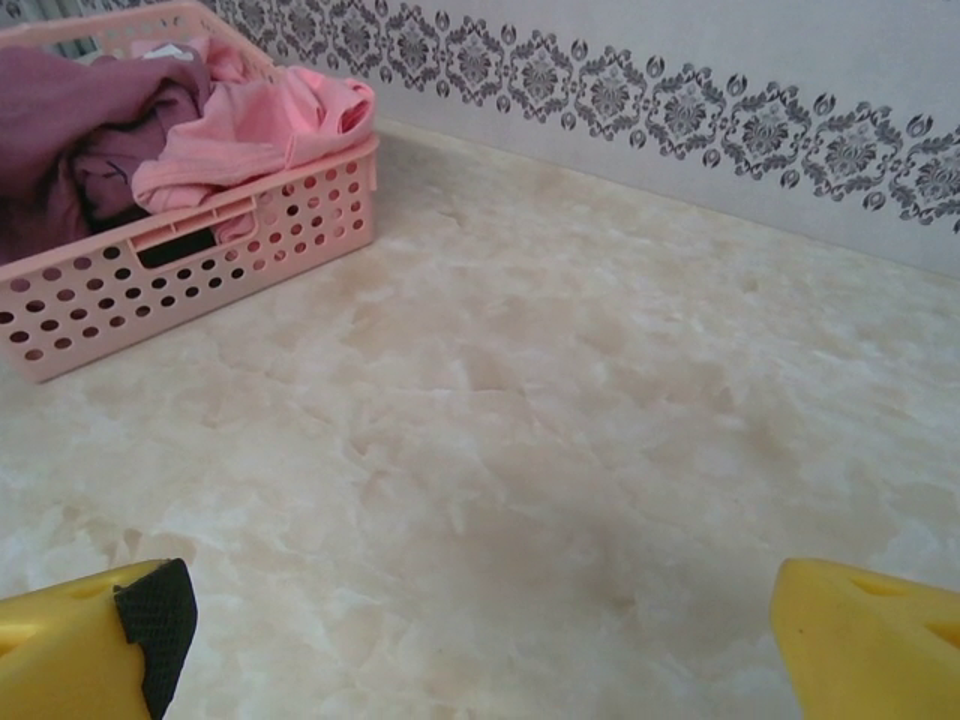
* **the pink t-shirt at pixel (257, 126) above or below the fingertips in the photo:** above
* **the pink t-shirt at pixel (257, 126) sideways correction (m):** left by 0.138
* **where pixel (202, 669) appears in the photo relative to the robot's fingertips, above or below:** below
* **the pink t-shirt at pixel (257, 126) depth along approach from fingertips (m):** 0.324
